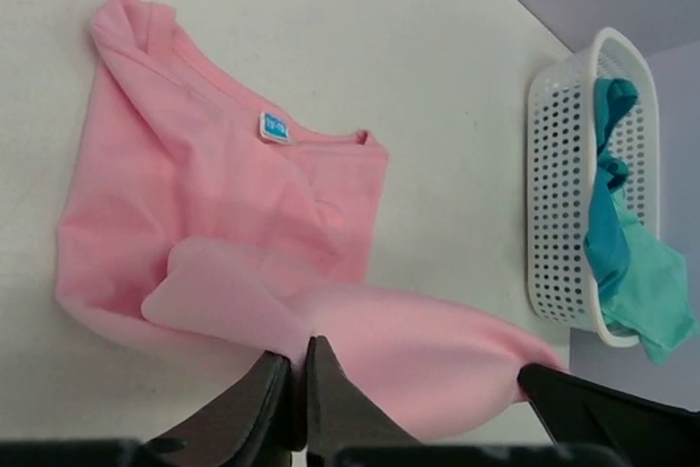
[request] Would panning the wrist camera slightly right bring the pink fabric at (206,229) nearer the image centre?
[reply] no
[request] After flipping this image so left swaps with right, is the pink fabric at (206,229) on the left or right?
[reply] right
